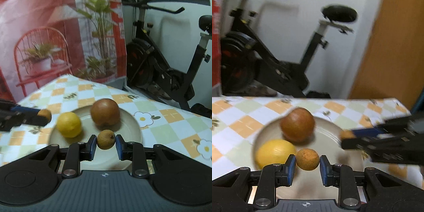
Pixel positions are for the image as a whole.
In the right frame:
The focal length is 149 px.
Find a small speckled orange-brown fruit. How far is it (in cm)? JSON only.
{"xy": [308, 159], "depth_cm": 14.8}
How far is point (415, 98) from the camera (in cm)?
54.0
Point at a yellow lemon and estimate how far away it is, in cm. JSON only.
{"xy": [275, 152], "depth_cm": 19.4}
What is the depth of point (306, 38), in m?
1.016
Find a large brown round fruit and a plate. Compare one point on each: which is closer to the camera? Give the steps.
Large brown round fruit: pixel (298, 125), depth ≈ 25.0 cm
Plate: pixel (325, 132), depth ≈ 31.2 cm
Depths: 25.0 < 31.2
Closer: large brown round fruit
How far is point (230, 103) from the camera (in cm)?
34.0
